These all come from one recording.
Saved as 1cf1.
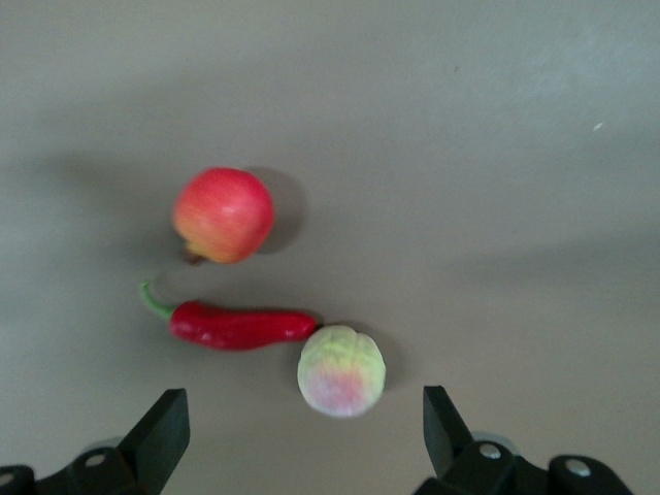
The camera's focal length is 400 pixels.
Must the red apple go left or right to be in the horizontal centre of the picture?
Right
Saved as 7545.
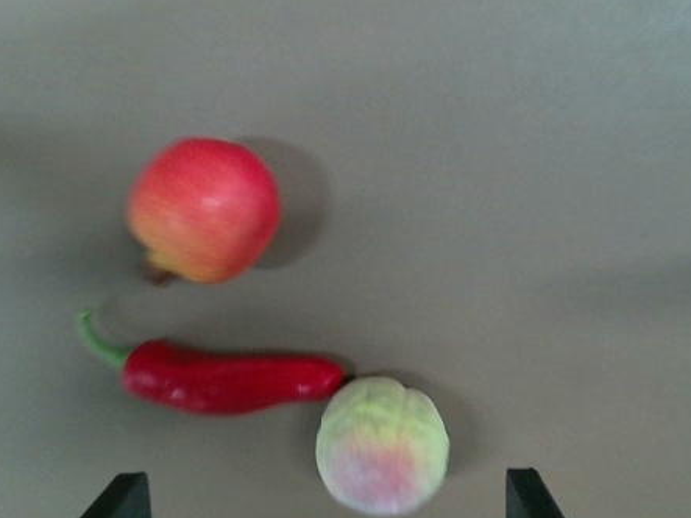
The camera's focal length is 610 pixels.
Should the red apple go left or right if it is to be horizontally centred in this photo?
Right
